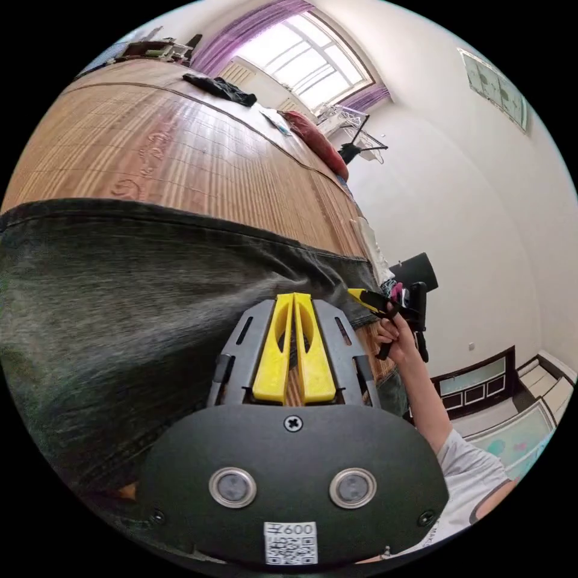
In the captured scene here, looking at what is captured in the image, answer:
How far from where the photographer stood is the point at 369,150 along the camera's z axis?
2189mm

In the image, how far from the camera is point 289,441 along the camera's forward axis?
0.040 m

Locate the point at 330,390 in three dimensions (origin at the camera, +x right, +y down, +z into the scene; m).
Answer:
(0.016, 0.039, 0.061)

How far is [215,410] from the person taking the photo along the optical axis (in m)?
0.047

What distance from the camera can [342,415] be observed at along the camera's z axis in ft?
0.154

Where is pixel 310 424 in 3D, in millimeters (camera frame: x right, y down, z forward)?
(6, 41, 45)

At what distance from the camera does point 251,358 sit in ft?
0.238

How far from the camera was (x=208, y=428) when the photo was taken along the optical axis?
0.134 ft

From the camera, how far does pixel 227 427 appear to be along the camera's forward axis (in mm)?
42

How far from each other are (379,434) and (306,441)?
0.025 meters

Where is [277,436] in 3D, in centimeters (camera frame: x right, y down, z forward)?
(-0.4, 4.4, 4.1)

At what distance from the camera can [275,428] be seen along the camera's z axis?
0.043 metres

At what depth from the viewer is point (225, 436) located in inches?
1.57
